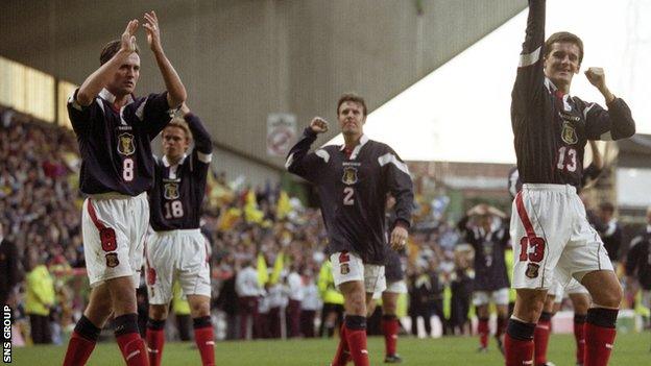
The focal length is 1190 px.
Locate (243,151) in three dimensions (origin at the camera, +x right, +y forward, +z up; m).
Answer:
(-2.57, 37.16, 0.98)

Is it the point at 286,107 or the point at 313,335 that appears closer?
the point at 313,335

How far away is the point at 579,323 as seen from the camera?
1366 cm

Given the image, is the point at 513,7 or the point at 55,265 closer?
the point at 55,265

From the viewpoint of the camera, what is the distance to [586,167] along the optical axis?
39.9 ft

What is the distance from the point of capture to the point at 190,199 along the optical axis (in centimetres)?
1113

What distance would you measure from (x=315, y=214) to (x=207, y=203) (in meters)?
4.76

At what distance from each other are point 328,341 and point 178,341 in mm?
3701

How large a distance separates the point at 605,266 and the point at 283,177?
102 feet

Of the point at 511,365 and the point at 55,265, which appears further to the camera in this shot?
the point at 55,265

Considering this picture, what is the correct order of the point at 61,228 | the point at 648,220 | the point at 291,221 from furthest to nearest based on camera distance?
the point at 291,221
the point at 61,228
the point at 648,220

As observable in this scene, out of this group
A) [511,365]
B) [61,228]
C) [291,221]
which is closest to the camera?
[511,365]

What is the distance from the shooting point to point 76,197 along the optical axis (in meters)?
28.3

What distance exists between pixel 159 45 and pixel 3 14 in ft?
90.1

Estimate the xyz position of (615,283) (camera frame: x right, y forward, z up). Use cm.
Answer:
(195, 799, -67)

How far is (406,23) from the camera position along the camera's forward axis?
118 feet

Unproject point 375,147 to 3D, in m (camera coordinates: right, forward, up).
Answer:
(0.45, 10.66, 0.32)

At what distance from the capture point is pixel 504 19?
33.1m

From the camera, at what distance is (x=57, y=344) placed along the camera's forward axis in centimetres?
2206

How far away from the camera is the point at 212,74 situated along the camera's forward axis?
35.4 m

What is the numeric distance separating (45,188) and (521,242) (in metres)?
20.8

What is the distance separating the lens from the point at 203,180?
11156 mm

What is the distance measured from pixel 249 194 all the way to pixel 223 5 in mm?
6458
